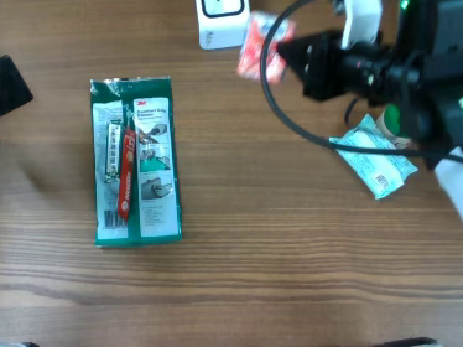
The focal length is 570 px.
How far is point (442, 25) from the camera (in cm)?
48.6
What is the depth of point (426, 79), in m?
0.513
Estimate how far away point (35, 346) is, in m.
0.710
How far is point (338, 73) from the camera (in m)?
0.601
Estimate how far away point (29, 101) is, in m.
0.744
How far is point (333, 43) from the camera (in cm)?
57.8
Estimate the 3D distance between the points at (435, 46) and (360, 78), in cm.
9.5
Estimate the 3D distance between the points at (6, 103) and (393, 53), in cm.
46.2
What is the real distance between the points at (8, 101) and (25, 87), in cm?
3.4
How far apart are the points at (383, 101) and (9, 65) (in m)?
0.468
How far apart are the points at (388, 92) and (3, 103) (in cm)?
46.0
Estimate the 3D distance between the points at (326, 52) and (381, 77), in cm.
6.1
